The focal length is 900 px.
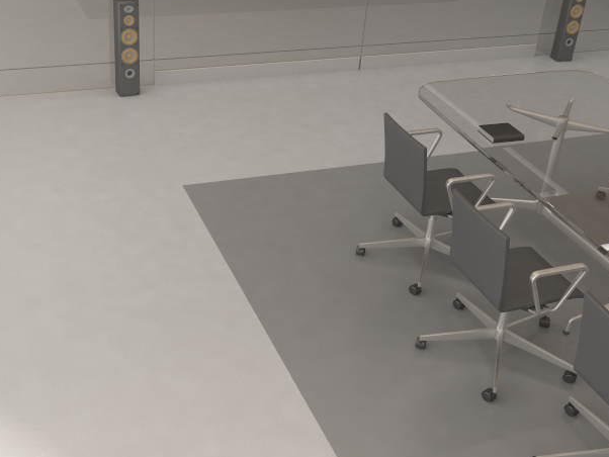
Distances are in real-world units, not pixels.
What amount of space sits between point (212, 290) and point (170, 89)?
8.54 ft

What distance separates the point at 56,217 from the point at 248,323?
1.41 metres

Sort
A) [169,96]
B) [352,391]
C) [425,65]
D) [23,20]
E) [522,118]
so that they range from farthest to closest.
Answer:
[425,65] > [169,96] > [23,20] > [522,118] > [352,391]

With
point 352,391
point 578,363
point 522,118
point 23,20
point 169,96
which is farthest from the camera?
point 169,96

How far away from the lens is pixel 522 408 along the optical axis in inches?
156

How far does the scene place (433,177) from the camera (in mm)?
4845

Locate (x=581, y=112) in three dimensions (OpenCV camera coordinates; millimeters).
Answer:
(1539, -645, 5019)

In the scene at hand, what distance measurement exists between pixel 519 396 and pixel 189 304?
5.28ft

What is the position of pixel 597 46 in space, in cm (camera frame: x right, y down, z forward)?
(266, -166, 819)

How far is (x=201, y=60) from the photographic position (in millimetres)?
6767

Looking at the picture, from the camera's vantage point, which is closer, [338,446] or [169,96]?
[338,446]

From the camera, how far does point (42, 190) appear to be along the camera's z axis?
5.24 metres

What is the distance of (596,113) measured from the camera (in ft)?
16.5

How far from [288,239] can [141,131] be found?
1609mm

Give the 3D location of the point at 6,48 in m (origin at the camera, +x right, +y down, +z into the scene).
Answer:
(-2.07, -1.26, 6.17)

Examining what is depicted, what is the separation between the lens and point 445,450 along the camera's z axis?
3.70 m

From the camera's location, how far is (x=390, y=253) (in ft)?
16.3

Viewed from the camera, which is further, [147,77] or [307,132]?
[147,77]

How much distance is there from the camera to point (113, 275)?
4567 mm

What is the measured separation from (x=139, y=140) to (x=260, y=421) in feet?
8.94

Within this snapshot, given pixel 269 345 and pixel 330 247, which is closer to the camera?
pixel 269 345

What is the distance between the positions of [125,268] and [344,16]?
10.8 feet

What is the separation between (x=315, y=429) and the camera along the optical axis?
3.74 m
